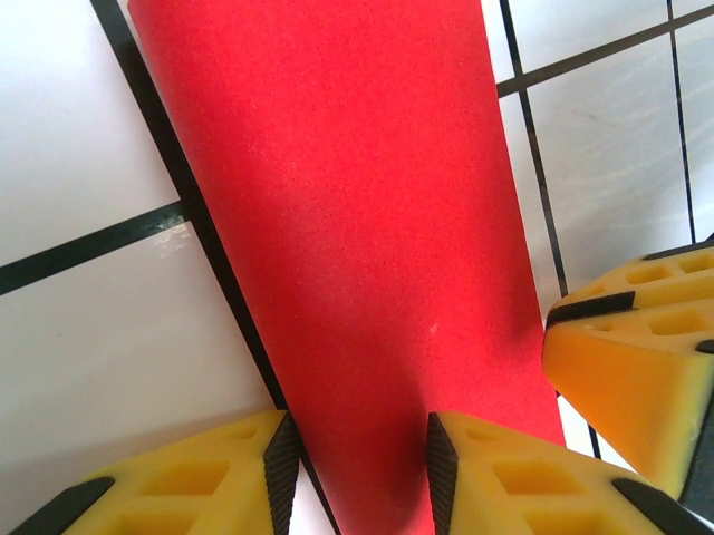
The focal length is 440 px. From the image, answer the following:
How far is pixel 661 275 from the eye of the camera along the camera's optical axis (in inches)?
4.75

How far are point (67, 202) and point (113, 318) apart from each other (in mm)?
20

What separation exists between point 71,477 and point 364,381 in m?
0.054

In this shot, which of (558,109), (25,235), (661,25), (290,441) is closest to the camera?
(25,235)

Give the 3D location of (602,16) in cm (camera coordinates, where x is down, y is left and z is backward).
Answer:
(-8.6, -8.4, -14.7)

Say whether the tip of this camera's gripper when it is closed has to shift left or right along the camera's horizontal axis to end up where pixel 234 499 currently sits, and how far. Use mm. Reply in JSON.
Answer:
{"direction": "left", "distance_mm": 17}

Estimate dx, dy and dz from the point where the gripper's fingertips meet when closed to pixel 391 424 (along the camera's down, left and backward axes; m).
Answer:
(-0.001, -0.006, -0.002)

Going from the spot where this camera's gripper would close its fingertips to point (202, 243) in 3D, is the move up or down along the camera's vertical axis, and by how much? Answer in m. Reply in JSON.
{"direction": "up", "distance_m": 0.039}

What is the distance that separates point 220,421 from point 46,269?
4.1 cm

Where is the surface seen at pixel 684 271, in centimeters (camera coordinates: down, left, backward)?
(0.0, -9.0, -11.9)

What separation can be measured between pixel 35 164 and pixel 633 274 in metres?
0.142

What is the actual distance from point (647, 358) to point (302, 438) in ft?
0.242

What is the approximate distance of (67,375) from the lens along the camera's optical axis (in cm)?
7.2

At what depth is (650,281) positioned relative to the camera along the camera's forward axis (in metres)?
0.122

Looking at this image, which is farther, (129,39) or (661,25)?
(661,25)

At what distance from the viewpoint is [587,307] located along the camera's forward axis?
11.5 centimetres

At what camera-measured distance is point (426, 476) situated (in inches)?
3.93

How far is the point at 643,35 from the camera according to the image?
0.163 meters

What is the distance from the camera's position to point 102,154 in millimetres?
72

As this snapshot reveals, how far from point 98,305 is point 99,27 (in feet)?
0.150

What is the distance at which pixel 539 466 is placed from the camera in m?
0.069

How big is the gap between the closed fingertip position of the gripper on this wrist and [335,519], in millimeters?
28

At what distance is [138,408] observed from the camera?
3.09 inches

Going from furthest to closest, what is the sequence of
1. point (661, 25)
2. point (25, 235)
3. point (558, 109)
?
point (661, 25) > point (558, 109) > point (25, 235)

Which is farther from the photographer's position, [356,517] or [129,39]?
[356,517]

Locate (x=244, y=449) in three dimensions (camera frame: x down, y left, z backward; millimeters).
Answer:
(29, 18, -72)

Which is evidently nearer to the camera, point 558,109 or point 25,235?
point 25,235
